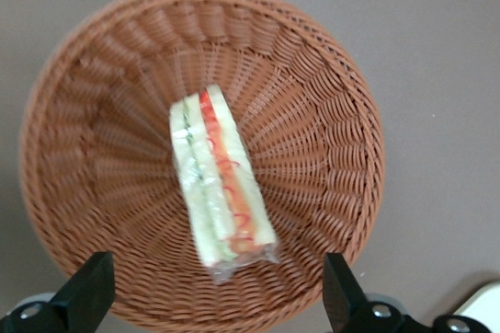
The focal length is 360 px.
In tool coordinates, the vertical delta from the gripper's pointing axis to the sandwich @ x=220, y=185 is 12 mm up.
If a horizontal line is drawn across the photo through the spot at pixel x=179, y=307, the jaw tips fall above it.
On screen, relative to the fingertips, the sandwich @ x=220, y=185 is higher.
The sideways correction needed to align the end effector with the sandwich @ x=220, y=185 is 6 mm left.
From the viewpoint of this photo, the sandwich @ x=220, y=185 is 240 mm away.
